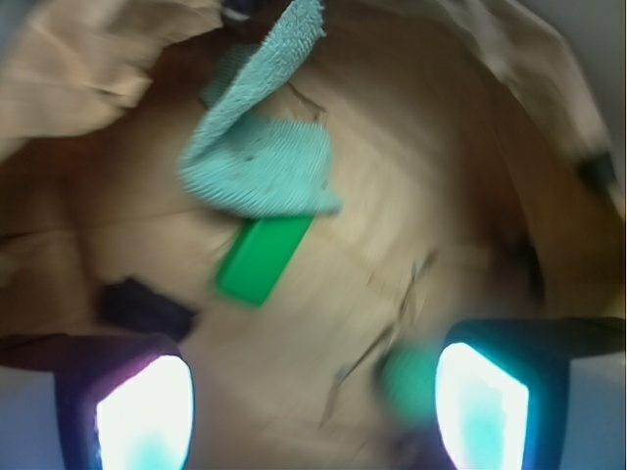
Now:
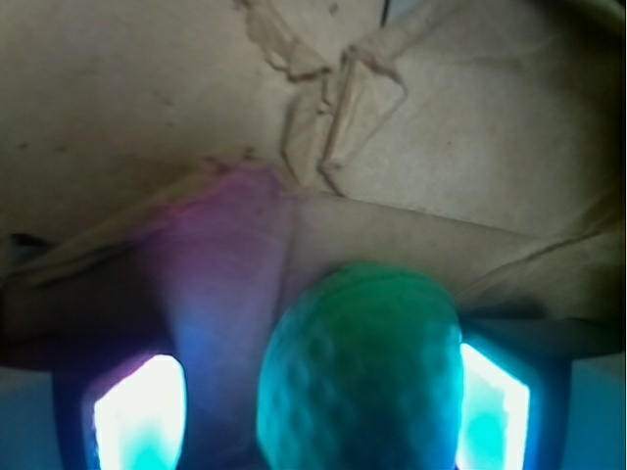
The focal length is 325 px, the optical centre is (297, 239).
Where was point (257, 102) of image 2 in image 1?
[391, 307]
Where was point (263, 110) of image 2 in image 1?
[393, 308]
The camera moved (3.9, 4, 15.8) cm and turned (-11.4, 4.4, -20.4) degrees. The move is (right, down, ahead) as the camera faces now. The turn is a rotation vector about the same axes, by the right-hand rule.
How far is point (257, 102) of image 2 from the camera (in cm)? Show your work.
Match in image 1: (391, 307)
Lens distortion: small
With the camera's turn undone = (391, 307) rotated by (11.4, -4.4, 20.4) degrees = (346, 265)
Shift in y = 265 − 102 = 163 px
Pixels from centre = 265 − 239 = 26 px
Depth = (focal length × move down − pixels from centre × move ahead) ÷ shift = (325 × 4 − 26 × 15.8) ÷ 163 = (1300 − 410.8) ÷ 163 = 889.2 ÷ 163 = 5.5 cm
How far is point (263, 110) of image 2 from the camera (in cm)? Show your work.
Match in image 1: (393, 308)
Lens distortion: small
With the camera's turn undone = (393, 308) rotated by (11.4, -4.4, 20.4) degrees = (347, 266)
Shift in y = 266 − 110 = 156 px
Pixels from centre = 266 − 239 = 27 px
Depth = (focal length × move down − pixels from centre × move ahead) ÷ shift = (325 × 4 − 27 × 15.8) ÷ 156 = (1300 − 426.6) ÷ 156 = 873.4 ÷ 156 = 5.6 cm
